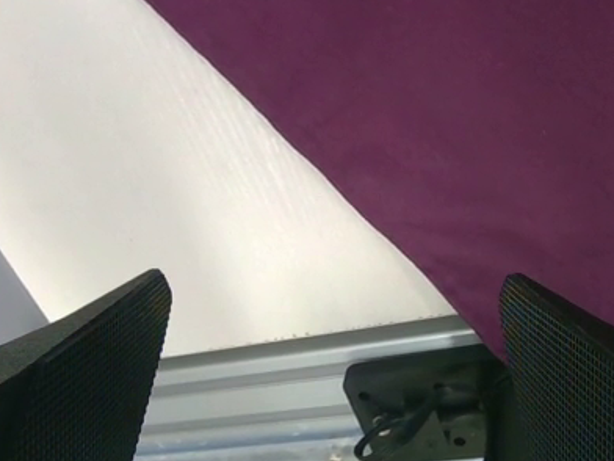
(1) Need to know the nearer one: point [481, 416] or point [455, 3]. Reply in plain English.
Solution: Should be point [455, 3].
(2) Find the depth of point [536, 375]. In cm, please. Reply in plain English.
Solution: The depth is 12.0 cm.
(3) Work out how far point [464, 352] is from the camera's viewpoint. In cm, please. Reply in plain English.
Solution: 30.4 cm.
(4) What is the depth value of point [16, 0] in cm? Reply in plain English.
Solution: It's 25.3 cm away.
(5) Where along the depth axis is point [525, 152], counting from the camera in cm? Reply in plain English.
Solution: Its depth is about 23.8 cm.
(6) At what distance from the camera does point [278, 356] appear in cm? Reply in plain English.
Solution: Roughly 33.2 cm.
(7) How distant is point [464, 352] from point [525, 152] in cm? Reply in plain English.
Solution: About 11.3 cm apart.
